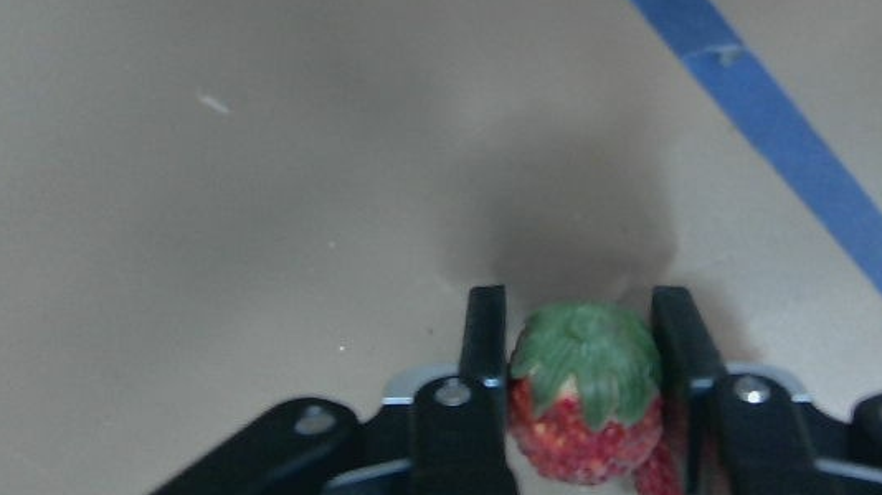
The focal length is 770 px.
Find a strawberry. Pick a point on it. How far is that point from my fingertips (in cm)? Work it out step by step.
Where the fingertips would meet: at (580, 336), depth: about 15.9 cm
Strawberry: at (583, 390), depth: about 13.1 cm
Forward = object depth - fingertip depth = 13.1 - 15.9 = -2.8 cm
Right of the fingertips: about -0.1 cm
Down from the fingertips: about 0.2 cm
Total distance = sqrt(forward^2 + right^2 + down^2) = sqrt((-2.8)^2 + (-0.1)^2 + 0.2^2) = 2.8 cm
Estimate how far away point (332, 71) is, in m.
0.13
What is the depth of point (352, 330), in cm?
16.3
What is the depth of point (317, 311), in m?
0.16
